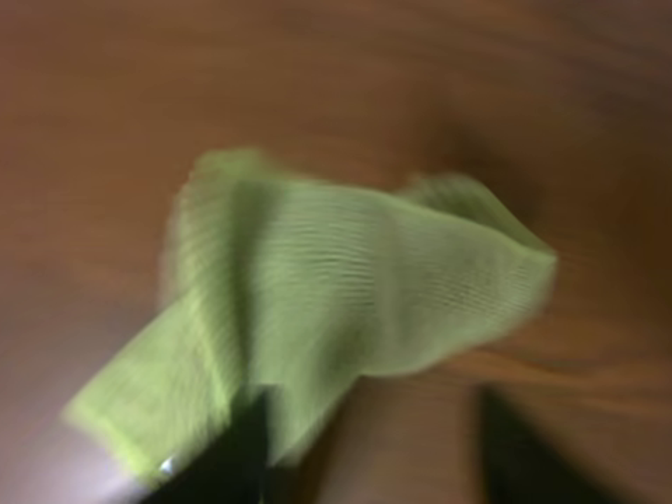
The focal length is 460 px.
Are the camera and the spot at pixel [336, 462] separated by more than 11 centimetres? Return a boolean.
True
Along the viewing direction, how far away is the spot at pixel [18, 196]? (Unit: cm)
I'd estimate 29.3 centimetres.
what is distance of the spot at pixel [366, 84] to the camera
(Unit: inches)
It's about 11.6 inches away.
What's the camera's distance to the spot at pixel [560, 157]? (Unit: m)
Estimated at 0.283 metres.
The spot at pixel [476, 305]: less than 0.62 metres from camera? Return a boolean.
True
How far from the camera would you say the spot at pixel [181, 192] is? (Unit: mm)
Estimated at 290 millimetres.
